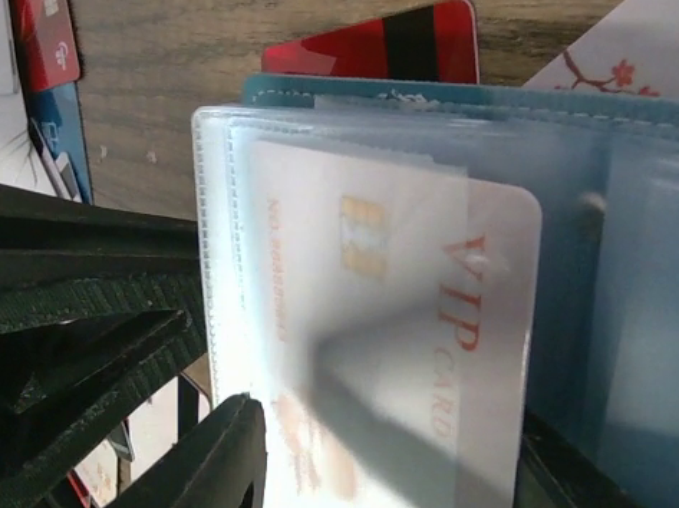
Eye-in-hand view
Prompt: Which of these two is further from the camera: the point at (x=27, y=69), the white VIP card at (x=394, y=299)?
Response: The point at (x=27, y=69).

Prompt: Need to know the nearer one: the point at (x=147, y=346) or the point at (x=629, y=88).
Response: The point at (x=629, y=88).

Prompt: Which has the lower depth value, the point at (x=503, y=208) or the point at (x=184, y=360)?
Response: The point at (x=503, y=208).

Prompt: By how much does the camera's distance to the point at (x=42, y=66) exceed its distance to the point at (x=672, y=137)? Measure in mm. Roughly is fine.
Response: Approximately 141 millimeters.

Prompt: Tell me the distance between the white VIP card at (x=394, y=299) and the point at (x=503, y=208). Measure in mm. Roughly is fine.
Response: Approximately 22 millimeters.

